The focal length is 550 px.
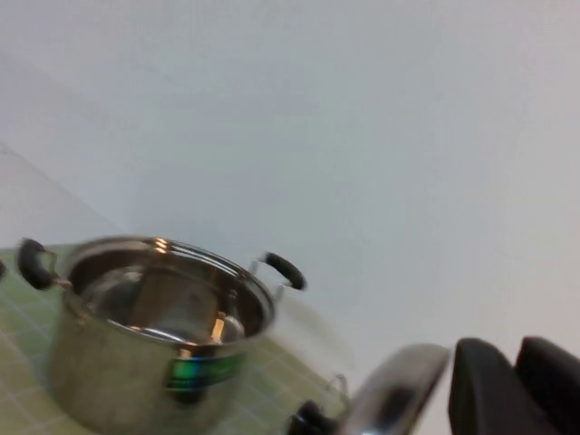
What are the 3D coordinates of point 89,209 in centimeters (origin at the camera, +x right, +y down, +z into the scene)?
(-35.7, -3.5, 99.2)

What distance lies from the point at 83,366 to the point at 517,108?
50.2cm

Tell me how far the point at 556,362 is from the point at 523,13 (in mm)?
556

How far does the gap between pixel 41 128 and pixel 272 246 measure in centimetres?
57.2

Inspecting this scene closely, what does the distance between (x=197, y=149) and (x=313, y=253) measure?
260mm

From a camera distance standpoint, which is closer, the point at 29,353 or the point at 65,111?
the point at 29,353

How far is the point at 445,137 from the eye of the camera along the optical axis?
622 mm

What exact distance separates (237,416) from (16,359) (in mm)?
243

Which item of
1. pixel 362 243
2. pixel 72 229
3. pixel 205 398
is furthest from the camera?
pixel 72 229

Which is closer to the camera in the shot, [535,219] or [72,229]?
[535,219]

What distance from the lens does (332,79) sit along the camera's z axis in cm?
69.5

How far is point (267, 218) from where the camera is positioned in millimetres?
790

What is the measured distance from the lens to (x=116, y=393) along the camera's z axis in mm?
510

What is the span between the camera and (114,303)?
0.636 metres

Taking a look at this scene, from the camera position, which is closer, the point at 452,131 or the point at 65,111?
the point at 452,131

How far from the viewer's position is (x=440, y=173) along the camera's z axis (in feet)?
2.068

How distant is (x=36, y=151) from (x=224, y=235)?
1.589 feet

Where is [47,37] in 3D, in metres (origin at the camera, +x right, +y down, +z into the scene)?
(-0.439, -0.350, 1.012)

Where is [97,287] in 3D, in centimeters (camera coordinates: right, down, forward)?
(-20.9, 6.4, 60.6)

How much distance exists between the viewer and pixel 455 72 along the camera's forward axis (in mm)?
609

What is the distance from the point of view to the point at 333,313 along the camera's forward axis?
29.20 inches

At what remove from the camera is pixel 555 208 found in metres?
0.572

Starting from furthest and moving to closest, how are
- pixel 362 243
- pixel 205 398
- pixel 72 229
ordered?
pixel 72 229
pixel 362 243
pixel 205 398
